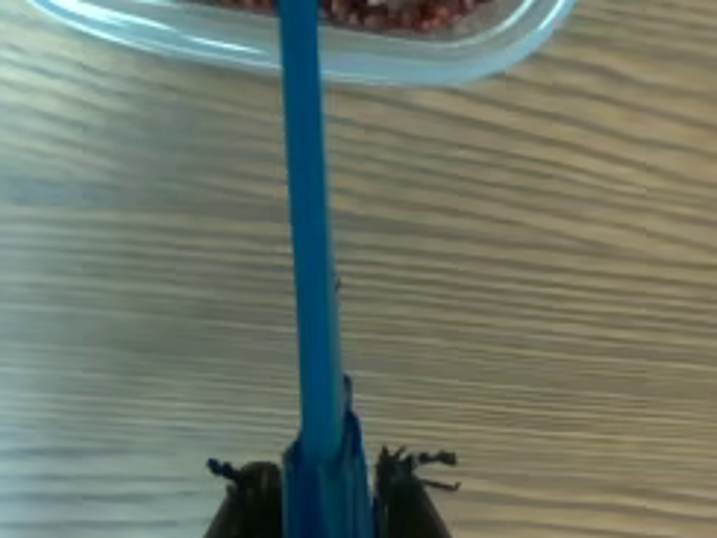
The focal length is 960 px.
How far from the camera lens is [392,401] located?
1.138ft

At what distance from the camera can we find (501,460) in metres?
0.362

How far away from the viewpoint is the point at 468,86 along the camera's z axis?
0.318 meters

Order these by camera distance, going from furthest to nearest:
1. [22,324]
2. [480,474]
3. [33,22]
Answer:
[480,474] → [22,324] → [33,22]

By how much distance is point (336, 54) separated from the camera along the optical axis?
0.234 m

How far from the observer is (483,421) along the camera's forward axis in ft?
1.170

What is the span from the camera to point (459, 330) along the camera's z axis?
0.344m

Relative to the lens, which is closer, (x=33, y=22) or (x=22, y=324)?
(x=33, y=22)

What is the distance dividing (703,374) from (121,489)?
0.715ft

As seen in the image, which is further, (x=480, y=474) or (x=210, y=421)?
(x=480, y=474)

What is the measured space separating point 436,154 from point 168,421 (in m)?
0.129

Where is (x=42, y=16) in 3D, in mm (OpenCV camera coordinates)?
(-97, -78, 286)

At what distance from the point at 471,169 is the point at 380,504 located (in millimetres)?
252

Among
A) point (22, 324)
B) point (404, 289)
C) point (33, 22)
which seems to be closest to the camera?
point (33, 22)

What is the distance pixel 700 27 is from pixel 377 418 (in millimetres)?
179

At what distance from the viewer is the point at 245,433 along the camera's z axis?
1.114 ft

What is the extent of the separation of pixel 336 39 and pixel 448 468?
0.602ft

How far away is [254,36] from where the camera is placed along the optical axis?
232 mm

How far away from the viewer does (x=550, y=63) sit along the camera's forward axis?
1.052 ft

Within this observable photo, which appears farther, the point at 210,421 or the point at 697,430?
the point at 697,430

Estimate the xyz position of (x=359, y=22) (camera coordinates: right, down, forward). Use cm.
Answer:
(0.0, -6.8, 25.8)

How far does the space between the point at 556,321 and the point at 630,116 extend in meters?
0.078

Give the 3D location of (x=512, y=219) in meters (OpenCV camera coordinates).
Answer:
(0.054, -0.018, 0.335)
